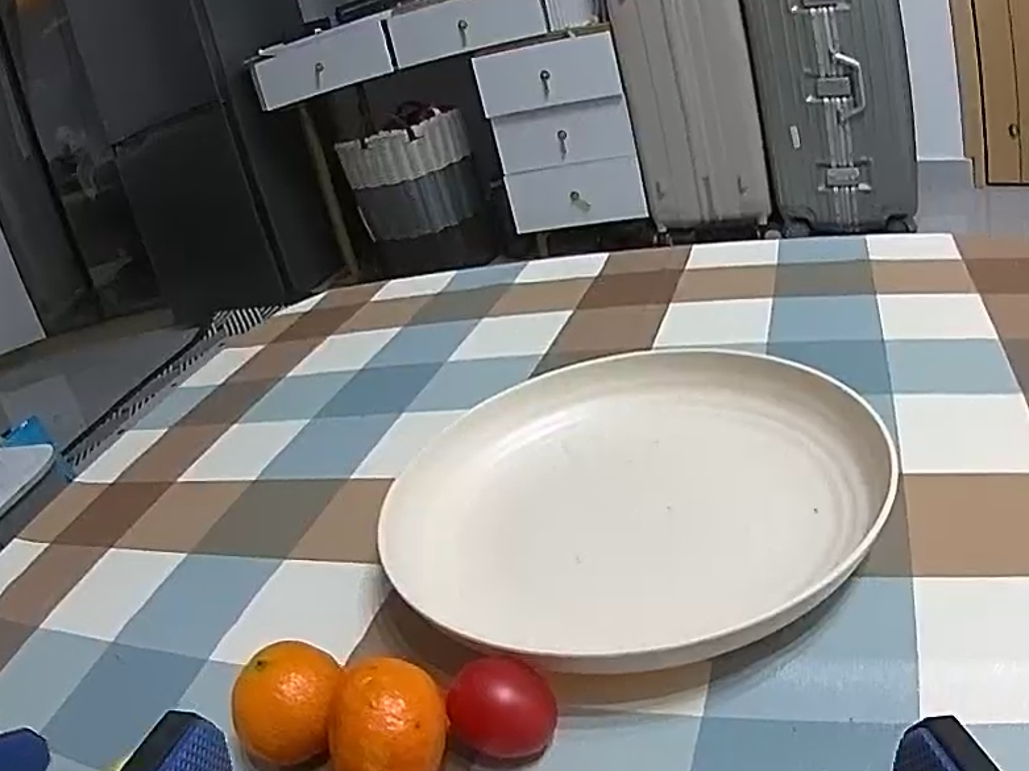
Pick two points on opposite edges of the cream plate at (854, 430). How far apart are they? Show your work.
Physical span ≈ 20.6 cm
Opposite edges: (389, 586), (892, 439)
Apparent span = √((892 − 389)² + (586 − 439)²) = 524 px
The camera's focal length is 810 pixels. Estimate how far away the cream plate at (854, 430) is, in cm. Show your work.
Depth = focal length × physical span ÷ apparent span = 810 × 20.6 ÷ 524 = 31.8 cm
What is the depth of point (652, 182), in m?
2.06
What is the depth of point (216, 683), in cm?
30.6
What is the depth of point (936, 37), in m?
1.97
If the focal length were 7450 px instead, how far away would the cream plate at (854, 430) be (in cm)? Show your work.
Depth = focal length × physical span ÷ apparent span = 7450 × 20.6 ÷ 524 = 292.9 cm
